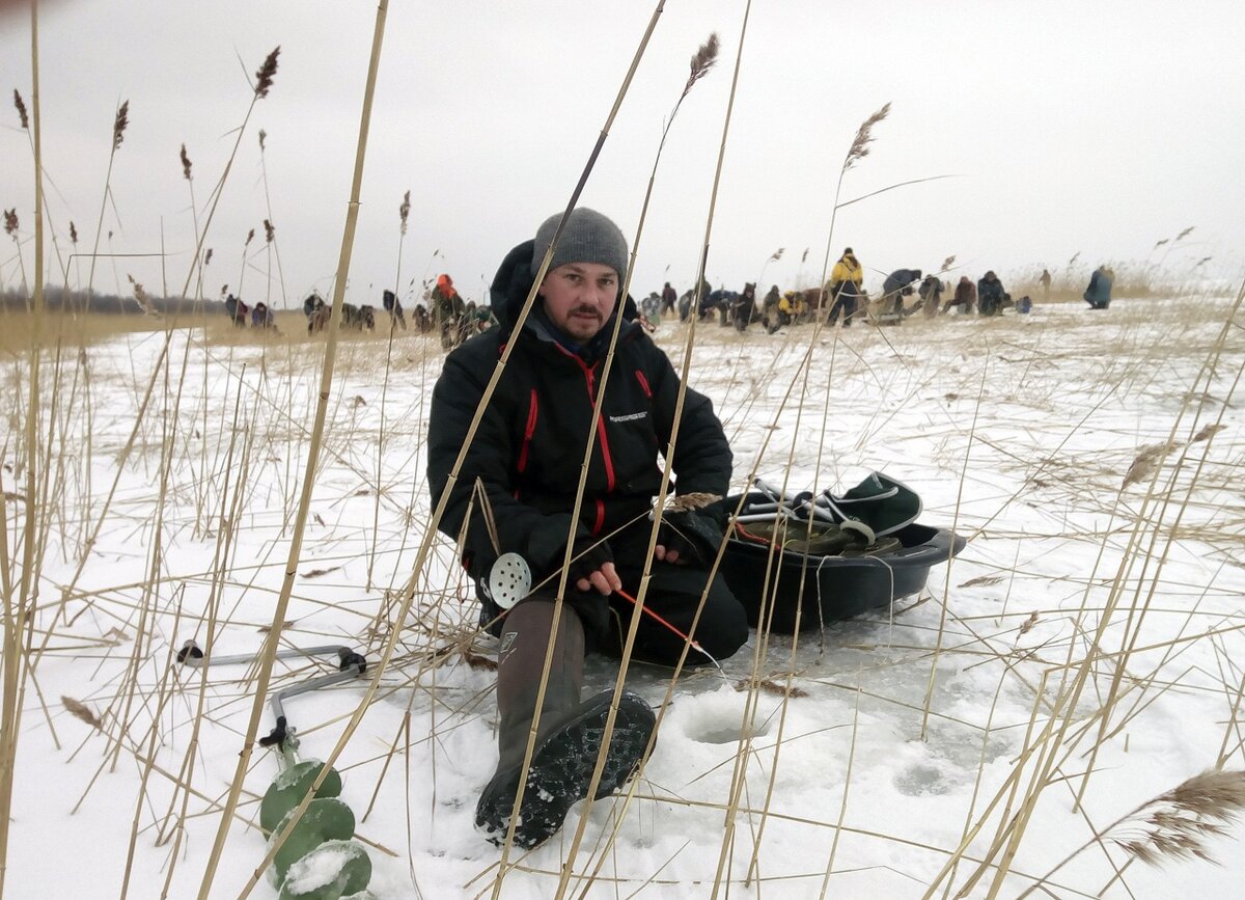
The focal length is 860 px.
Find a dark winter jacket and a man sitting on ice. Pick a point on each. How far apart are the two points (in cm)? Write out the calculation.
Dark winter jacket: pixel (558, 430), depth ~ 178.6 cm
Man sitting on ice: pixel (603, 527), depth ~ 181.8 cm
Gap across the image ~ 22.5 cm
Depth gap = 181.8 - 178.6 = 3.2 cm
Straight-line distance = sqrt(gap across the image**2 + depth gap**2) = sqrt(22.5**2 + 3.2**2) = 22.7 cm
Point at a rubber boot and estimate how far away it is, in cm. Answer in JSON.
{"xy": [555, 730], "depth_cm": 118.4}
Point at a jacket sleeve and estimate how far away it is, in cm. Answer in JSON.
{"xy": [488, 473], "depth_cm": 166.5}
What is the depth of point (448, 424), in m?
1.68
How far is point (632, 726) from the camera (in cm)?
120.5
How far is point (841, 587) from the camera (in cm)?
178.8
